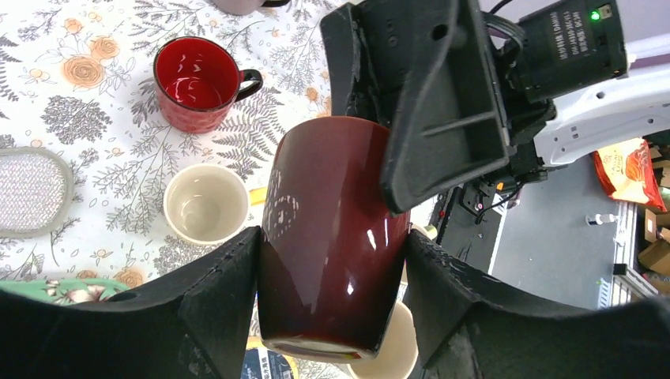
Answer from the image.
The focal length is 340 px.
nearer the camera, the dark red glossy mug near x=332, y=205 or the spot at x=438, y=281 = the spot at x=438, y=281
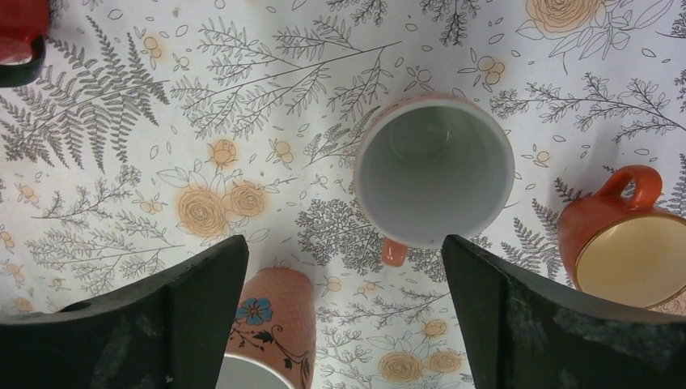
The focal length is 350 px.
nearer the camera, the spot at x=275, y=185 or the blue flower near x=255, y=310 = the blue flower near x=255, y=310
